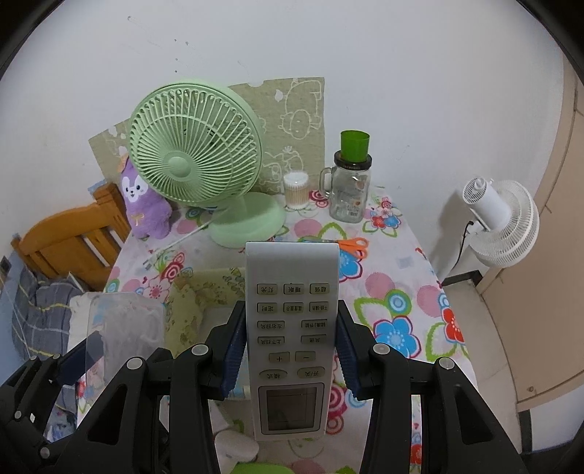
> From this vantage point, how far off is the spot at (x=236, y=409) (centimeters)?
24.4 cm
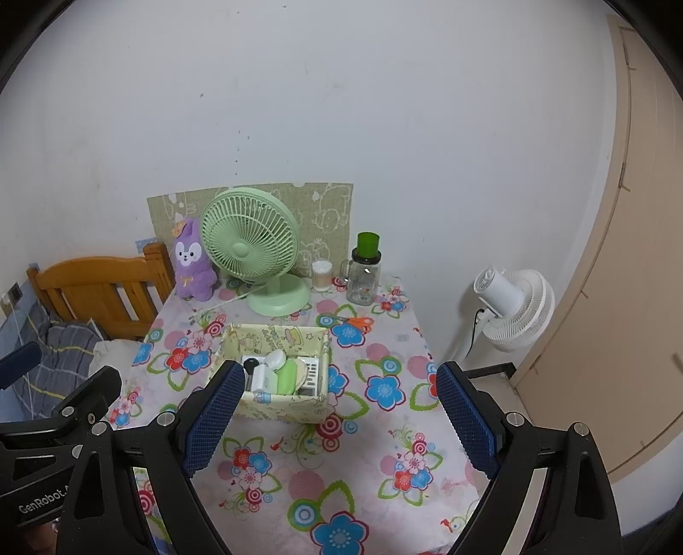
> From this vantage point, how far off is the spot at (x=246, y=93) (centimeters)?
46.6 cm
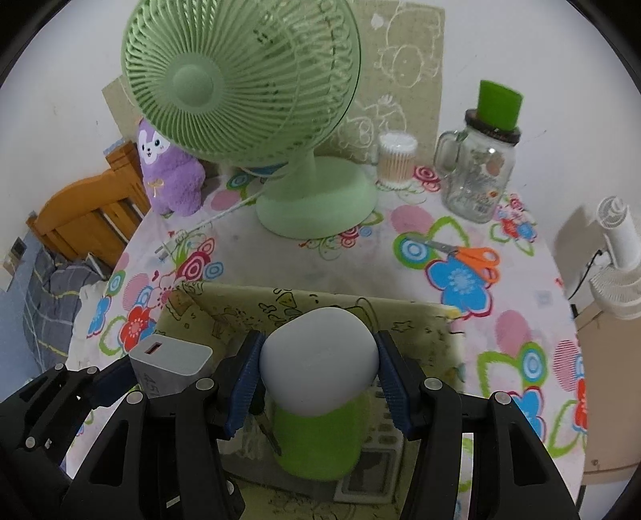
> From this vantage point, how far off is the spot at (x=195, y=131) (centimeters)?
16.0 cm
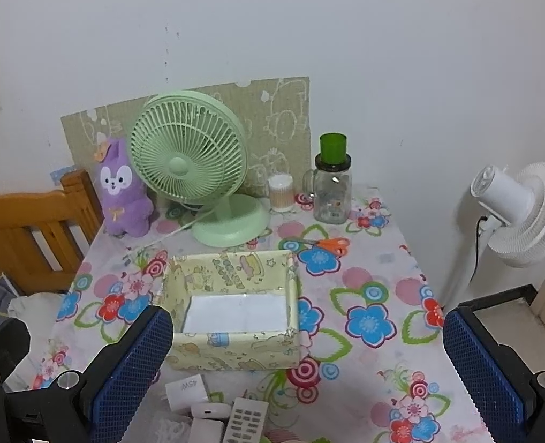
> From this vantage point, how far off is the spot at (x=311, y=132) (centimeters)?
73.4 cm
